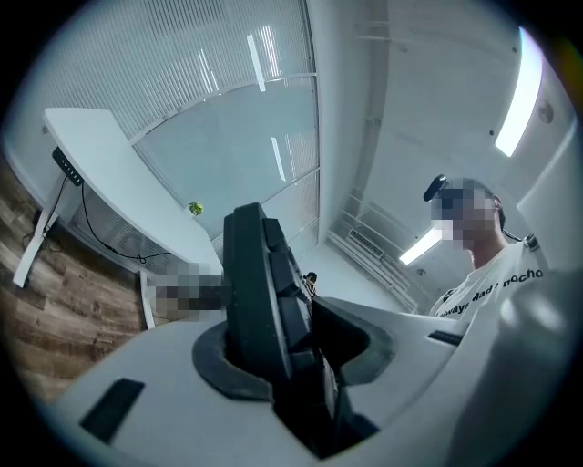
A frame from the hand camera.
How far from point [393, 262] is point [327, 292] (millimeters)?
1582 mm
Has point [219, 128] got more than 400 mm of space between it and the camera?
yes
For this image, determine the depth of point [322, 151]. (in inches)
55.7 in
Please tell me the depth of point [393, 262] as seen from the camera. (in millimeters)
2551 mm
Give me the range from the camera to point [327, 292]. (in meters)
2.791 m
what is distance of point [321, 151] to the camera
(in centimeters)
140.6 cm
